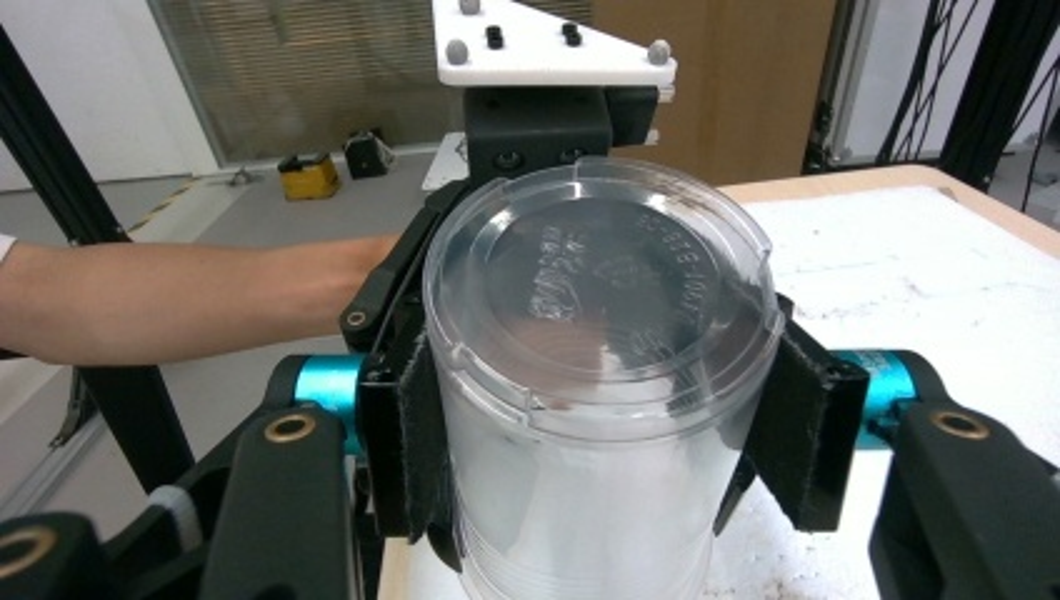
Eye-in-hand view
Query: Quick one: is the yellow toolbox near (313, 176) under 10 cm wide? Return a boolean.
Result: false
